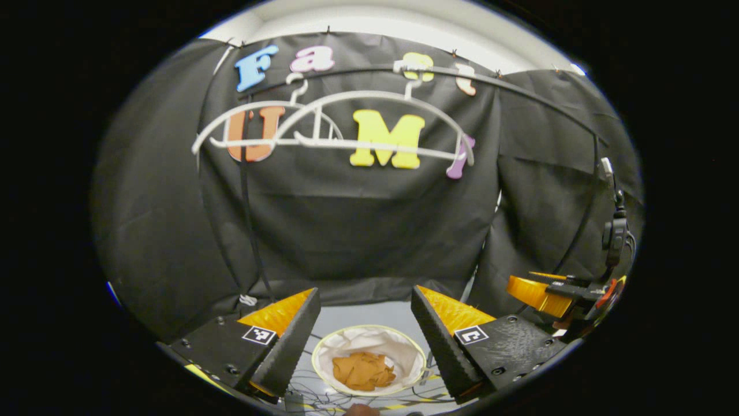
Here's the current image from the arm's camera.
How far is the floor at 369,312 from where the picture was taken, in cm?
Maybe 100.6 cm.
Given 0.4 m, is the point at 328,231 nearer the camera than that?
no
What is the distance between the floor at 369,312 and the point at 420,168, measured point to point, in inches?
It's about 39.9 in.
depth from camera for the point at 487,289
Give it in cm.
Roughly 80.1 cm.
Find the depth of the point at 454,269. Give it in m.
That's 1.013 m.
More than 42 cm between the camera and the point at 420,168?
yes
